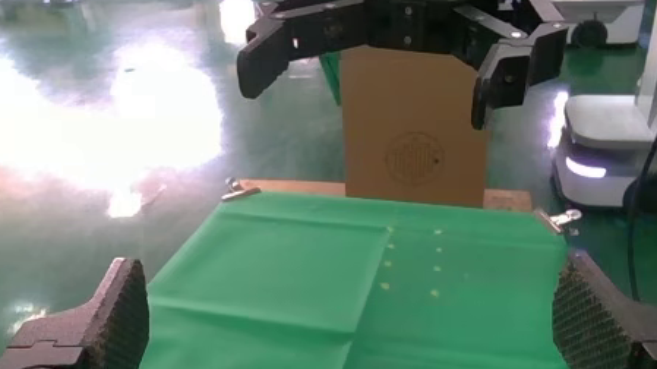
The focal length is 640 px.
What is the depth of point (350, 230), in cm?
102.7
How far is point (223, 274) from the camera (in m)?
0.929
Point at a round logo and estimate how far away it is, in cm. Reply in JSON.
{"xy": [413, 154], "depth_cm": 166.6}
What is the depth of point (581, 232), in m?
2.077
